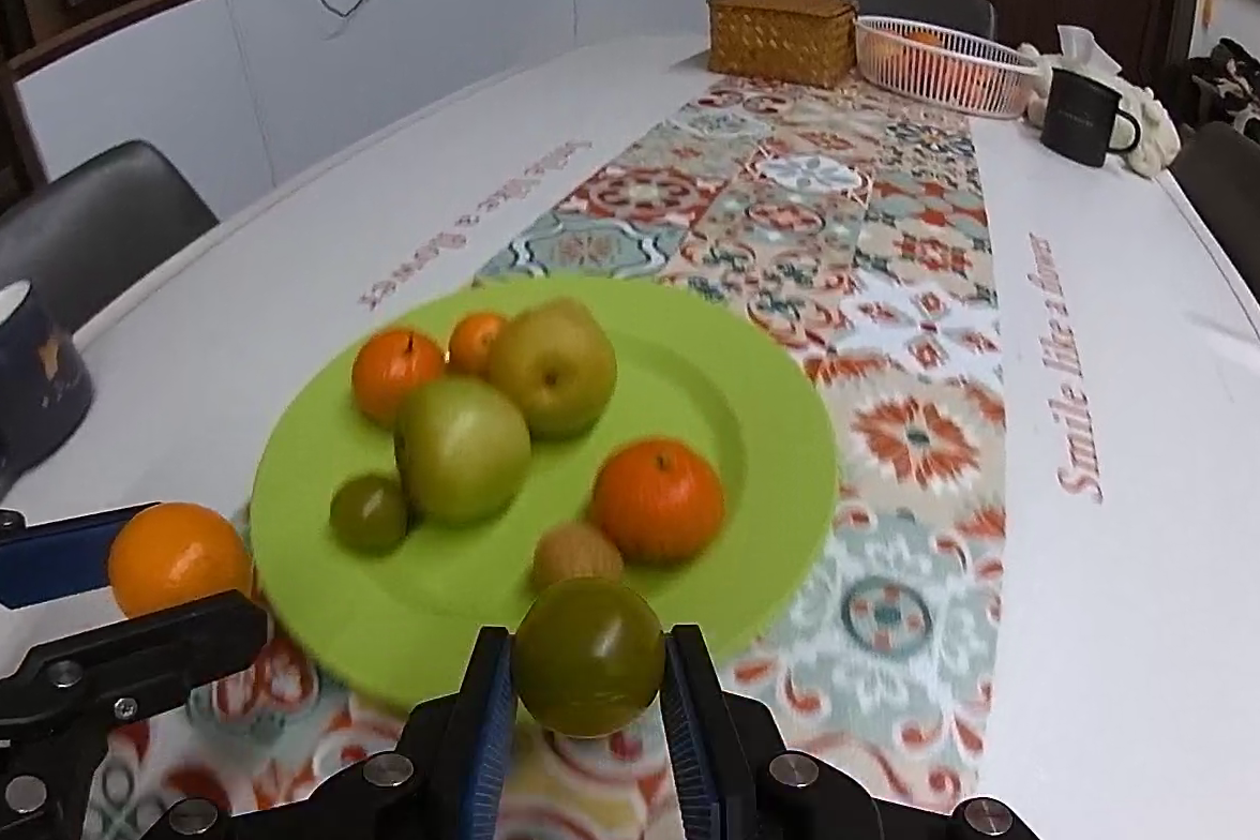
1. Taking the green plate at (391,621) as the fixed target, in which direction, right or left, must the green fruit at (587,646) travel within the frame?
Left.
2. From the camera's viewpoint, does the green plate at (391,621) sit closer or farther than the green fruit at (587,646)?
Farther.
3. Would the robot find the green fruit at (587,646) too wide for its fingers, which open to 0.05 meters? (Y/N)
N.
